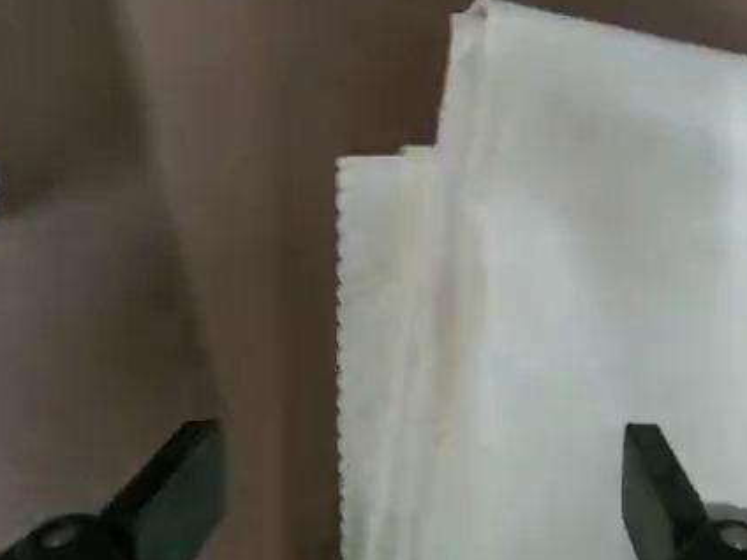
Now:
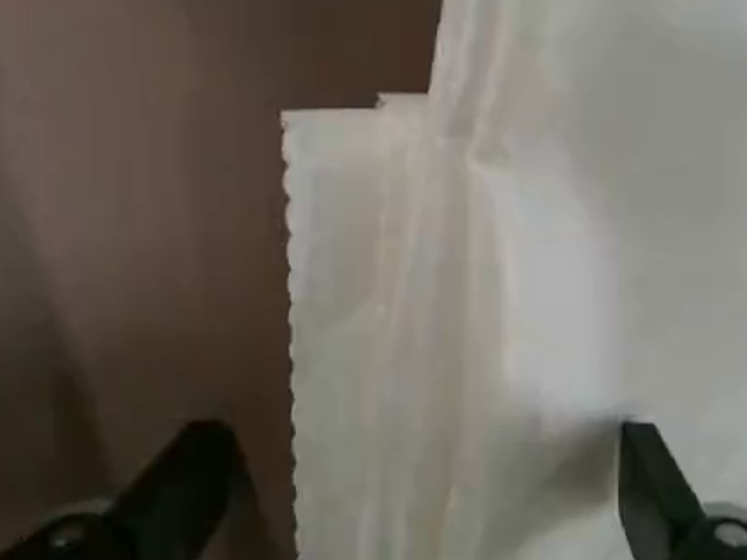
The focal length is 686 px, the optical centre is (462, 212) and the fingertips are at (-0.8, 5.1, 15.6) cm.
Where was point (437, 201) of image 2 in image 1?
[439, 228]
